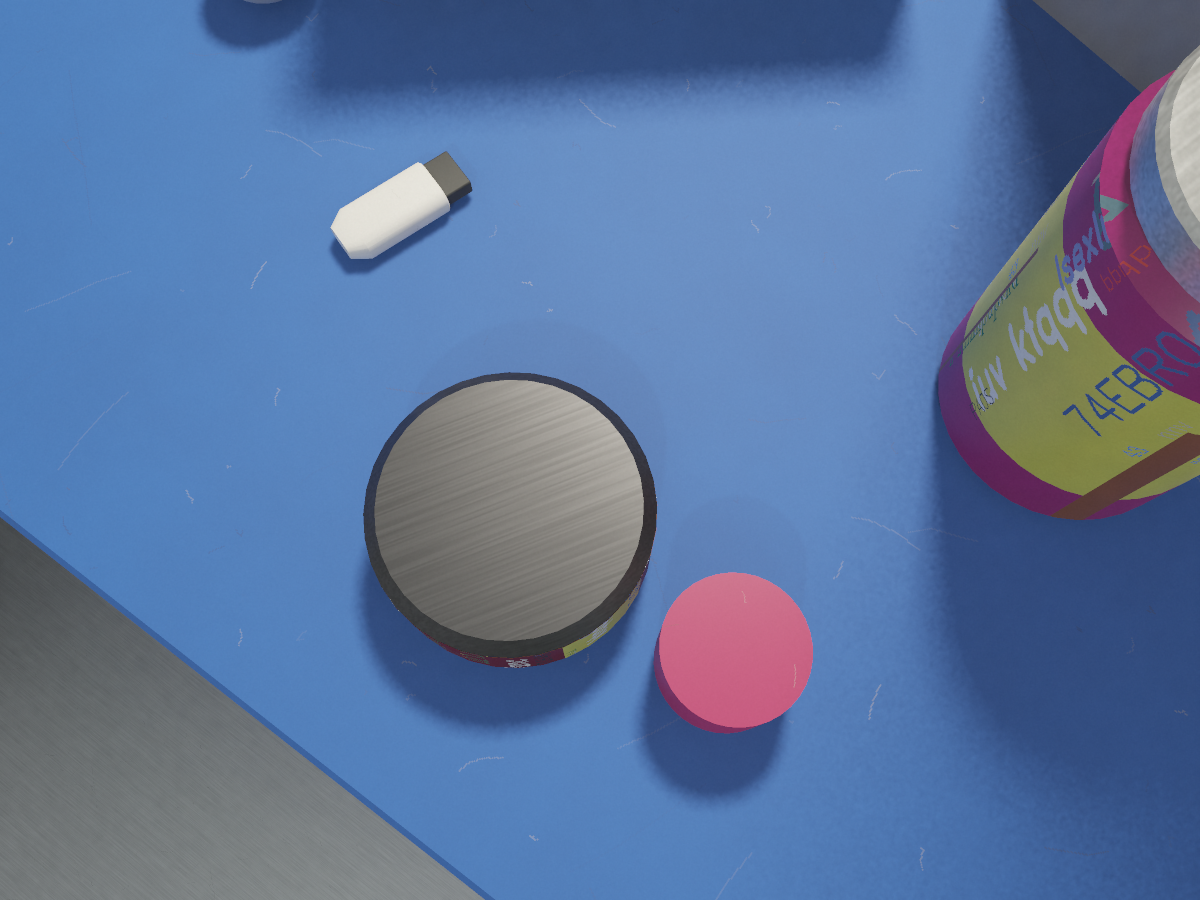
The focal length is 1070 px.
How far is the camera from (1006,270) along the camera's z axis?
29.9 centimetres

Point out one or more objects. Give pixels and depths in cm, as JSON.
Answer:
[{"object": "plug", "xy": [399, 207], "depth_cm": 36.1}]

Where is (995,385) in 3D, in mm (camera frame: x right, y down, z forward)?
(112, -18, 301)

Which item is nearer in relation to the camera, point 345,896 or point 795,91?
point 795,91

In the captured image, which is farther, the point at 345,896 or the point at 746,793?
the point at 345,896

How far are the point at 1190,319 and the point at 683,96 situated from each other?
8.42 inches

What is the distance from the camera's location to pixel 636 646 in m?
0.328

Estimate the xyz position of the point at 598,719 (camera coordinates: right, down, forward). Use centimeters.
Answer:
(0.0, 8.1, 32.1)

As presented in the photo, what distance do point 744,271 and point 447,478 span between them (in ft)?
0.428

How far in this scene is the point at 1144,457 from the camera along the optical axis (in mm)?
275

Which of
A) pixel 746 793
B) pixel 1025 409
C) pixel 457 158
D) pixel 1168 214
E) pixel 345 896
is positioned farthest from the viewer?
pixel 345 896

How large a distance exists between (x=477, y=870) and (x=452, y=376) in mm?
154

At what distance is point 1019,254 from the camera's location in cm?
28.9

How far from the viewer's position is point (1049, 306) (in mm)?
263

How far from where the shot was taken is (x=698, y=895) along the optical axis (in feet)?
1.005

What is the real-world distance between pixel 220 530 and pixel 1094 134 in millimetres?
331

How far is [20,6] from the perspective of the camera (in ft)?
1.310

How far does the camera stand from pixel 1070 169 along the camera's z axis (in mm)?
378
